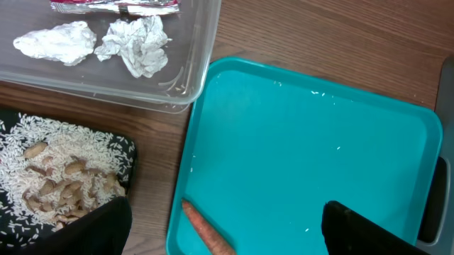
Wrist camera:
From the camera's view, the hand is located, with respect to the carrot located at column 216, row 244, on the right.
The carrot located at column 216, row 244 is offset from the red-and-silver foil wrapper located at column 164, row 10, in the camera's directions, by 2.2 inches right, 11.4 inches down and 2.0 inches forward.
